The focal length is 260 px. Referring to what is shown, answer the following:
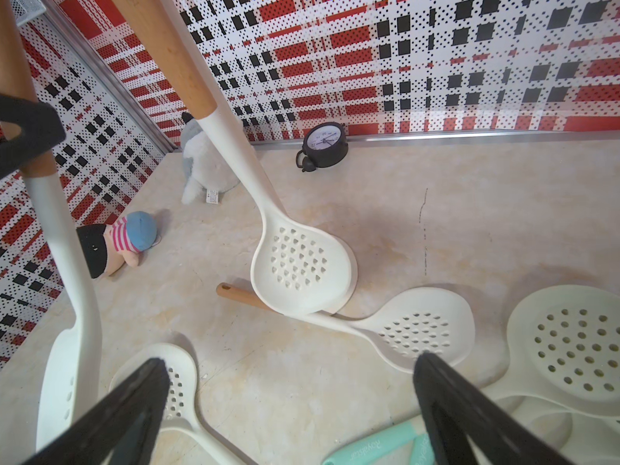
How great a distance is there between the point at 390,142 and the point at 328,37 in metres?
0.210

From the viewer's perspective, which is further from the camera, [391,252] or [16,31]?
[391,252]

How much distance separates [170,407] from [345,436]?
24.7 cm

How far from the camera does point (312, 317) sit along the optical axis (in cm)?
37.1

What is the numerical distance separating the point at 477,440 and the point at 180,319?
47.2cm

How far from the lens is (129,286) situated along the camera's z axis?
1.719ft

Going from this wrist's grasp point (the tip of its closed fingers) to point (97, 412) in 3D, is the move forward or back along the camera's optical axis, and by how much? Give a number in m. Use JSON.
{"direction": "back", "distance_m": 0.032}

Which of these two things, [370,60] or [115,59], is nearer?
[370,60]

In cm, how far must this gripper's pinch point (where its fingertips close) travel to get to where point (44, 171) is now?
16.0

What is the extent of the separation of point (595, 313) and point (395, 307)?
177 mm

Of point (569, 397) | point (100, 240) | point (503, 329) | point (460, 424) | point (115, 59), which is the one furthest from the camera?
point (115, 59)

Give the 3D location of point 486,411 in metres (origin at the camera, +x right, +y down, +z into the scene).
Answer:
(0.045, 0.043, 0.072)

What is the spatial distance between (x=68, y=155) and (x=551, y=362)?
95.4 centimetres

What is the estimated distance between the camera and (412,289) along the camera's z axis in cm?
36.4

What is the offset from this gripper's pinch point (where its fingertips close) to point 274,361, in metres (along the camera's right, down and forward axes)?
(-0.044, 0.119, 0.268)

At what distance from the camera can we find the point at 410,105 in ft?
1.713

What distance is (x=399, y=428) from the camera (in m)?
0.278

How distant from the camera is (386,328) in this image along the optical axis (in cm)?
35.0

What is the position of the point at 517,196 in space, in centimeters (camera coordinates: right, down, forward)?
(29.2, -4.8, 39.6)

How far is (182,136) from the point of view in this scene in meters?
0.631

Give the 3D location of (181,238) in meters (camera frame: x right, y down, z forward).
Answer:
(-0.287, 0.012, 0.556)

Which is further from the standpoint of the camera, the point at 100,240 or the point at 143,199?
the point at 143,199

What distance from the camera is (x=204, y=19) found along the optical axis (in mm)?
485

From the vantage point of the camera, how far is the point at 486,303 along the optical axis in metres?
0.334

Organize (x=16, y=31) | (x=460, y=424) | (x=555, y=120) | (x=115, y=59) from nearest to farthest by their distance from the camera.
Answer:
(x=460, y=424), (x=16, y=31), (x=555, y=120), (x=115, y=59)

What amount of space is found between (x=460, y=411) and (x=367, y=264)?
0.328m

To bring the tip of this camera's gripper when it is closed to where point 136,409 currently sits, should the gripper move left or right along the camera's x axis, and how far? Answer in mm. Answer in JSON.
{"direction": "left", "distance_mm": 45}
